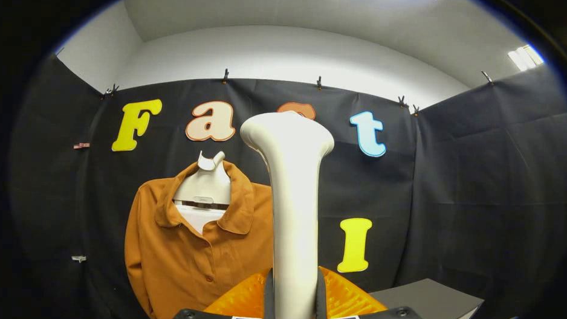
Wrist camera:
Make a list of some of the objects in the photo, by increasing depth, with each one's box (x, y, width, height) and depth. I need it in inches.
white clothes hanger: [173, 151, 58, 59]; 16.1 in
yellow letter: [186, 101, 49, 40]; 31.8 in
yellow letter: [337, 218, 35, 54]; 34.1 in
orange letter: [277, 102, 39, 18]; 35.3 in
blue letter: [349, 111, 37, 46]; 36.5 in

